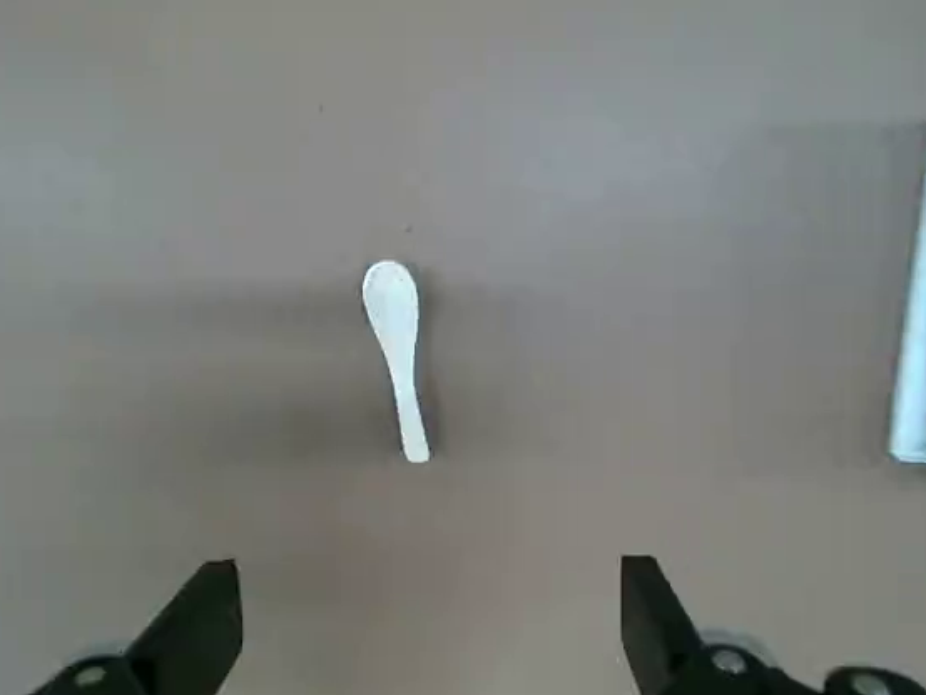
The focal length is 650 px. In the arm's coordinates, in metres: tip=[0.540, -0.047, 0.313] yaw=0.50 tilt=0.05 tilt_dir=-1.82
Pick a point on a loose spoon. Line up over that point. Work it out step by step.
Loose spoon: at (395, 351)
Spot straight below the gripper: (475, 348)
Error right in the picture ≈ -0.054 m
Error up in the picture ≈ 0.000 m
Picture right, in the arm's axes = (cos(yaw), sin(yaw)) = (cos(0.50), sin(0.50)) = (0.878, 0.479)
Picture up, in the arm's axes = (-sin(yaw), cos(yaw)) = (-0.479, 0.878)
Move = error right · picture right + error up · picture up = -0.054 · (0.878, 0.479) + 0.000 · (-0.479, 0.878) = (-0.047, -0.026) m
Target = tip + move = (0.540, -0.047) + (-0.047, -0.026) = (0.493, -0.073) m
Distance to move = √((-0.047)² + (-0.026)²) = 0.054 m
Already lined up (within 0.02 m)? 0.054 ≥ 0.02, so no
